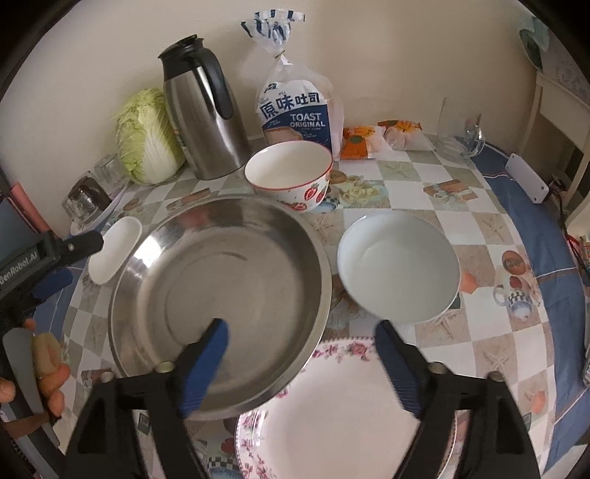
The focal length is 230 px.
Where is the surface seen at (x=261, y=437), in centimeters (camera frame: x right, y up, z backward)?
(-3.2, -15.3, -14.8)

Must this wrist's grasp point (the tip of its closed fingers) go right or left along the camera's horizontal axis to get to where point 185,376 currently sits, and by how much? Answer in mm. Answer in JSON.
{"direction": "left", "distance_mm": 42}

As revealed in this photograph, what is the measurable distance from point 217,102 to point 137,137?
0.189m

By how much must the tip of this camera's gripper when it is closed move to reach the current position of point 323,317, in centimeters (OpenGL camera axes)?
(1.7, -0.5, -3.0)

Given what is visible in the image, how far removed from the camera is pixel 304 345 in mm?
149

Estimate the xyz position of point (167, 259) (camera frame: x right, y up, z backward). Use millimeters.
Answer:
(-161, -1, -245)

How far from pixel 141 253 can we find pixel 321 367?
0.775 feet

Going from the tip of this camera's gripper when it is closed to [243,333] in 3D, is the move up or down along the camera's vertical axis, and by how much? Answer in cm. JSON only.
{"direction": "down", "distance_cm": 3.0}

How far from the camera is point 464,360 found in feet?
0.539

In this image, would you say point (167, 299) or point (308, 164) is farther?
point (308, 164)

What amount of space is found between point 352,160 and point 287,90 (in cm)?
16.3

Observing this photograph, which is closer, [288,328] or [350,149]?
[288,328]

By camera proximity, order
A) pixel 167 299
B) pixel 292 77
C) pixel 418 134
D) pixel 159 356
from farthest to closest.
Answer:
1. pixel 418 134
2. pixel 292 77
3. pixel 167 299
4. pixel 159 356

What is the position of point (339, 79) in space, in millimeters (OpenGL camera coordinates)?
(82, 367, -346)

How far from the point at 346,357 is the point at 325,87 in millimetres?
354

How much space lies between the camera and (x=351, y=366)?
0.584 ft

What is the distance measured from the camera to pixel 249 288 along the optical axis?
0.216m

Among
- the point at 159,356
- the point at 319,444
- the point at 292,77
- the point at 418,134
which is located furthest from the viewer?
the point at 418,134

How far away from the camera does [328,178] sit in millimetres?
261

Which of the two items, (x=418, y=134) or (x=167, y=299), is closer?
(x=167, y=299)

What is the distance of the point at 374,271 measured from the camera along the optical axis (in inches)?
8.31

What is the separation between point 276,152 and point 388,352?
29.9 cm

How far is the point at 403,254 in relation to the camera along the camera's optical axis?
0.212m

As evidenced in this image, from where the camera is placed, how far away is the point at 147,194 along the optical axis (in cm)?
40.8

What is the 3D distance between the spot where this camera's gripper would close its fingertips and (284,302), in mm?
76

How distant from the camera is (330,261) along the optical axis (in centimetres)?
25.2

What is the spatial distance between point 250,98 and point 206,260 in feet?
1.250
